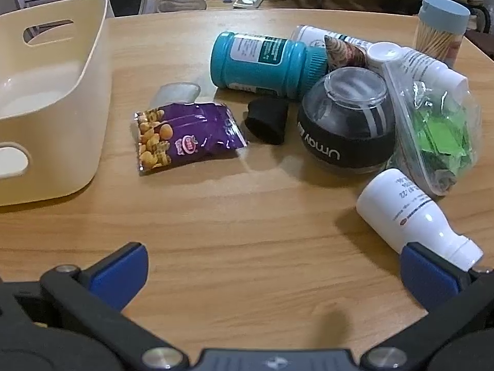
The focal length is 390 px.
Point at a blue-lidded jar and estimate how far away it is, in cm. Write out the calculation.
Pixel: (246, 61)
Opposite edges: (263, 94), (273, 37)
Span in the image = sqrt((273 - 263)**2 + (94 - 37)**2) = 58 px
Actual span ~ 4.6 cm
Distance = focal length * actual span / span in the image = 390 * 4.6 / 58 = 30.9 cm
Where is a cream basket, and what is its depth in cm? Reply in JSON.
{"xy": [9, 124], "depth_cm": 16.4}
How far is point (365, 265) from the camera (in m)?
0.201
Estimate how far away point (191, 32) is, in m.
0.410
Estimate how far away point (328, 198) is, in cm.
23.8
